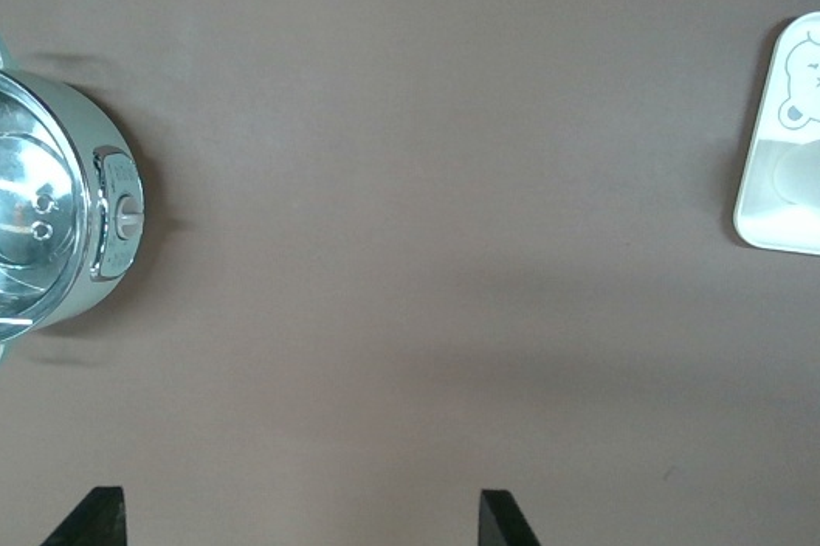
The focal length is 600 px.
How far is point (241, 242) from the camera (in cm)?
62.8
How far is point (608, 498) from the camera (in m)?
0.659
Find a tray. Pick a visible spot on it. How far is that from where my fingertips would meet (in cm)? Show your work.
Where the fingertips would meet: at (302, 522), depth ≈ 16.4 cm
Tray: at (788, 148), depth ≈ 58.2 cm
Ahead = object depth − fingertip depth = 58.2 − 16.4 = 41.8 cm
Right of the fingertips ≈ 44.9 cm
Down from the fingertips ≈ -20.6 cm
Total distance = √(ahead² + right² + down²) = √(41.8² + 44.9² + (-20.6)²) = 64.7 cm
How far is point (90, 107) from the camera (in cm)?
56.0
